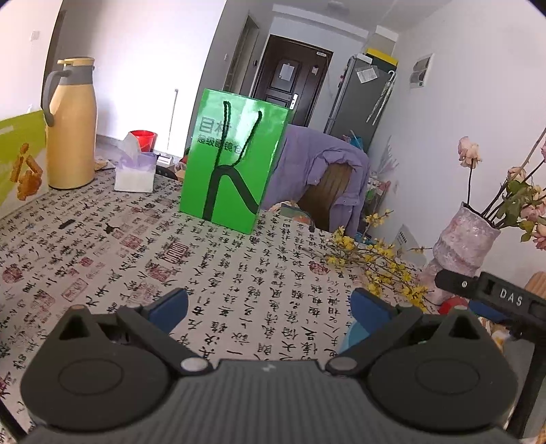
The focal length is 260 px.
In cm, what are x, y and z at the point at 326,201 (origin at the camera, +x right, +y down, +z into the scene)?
(26.8, -12.3, 119.7)

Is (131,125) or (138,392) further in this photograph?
(131,125)

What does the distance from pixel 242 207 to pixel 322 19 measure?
4.709 meters

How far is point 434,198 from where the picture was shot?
1261 millimetres

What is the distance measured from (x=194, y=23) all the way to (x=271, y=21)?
7.904ft

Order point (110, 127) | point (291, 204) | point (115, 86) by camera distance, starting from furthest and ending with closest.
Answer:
point (110, 127) > point (115, 86) > point (291, 204)

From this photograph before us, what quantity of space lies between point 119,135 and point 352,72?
10.025ft

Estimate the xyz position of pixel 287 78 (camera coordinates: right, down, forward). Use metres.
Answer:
(0.324, -2.827, 4.279)

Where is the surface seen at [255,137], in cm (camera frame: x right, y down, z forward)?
(-2.9, -17.3, 47.5)

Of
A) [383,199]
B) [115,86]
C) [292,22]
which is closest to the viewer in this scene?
[383,199]

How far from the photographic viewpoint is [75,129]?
42.9 centimetres

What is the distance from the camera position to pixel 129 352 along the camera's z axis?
57 mm

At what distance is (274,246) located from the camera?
1.831 ft

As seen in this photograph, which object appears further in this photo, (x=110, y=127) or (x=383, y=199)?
(x=110, y=127)

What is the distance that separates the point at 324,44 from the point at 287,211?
446.7 cm

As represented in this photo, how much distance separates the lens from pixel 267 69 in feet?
13.886

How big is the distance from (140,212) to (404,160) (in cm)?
194.8

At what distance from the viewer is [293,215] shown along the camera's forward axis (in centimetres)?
100.2

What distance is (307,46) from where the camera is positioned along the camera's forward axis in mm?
3900

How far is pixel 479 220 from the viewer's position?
0.427 meters

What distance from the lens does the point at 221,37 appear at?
2312mm

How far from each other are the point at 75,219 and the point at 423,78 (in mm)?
2459

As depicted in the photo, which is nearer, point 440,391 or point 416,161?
point 440,391
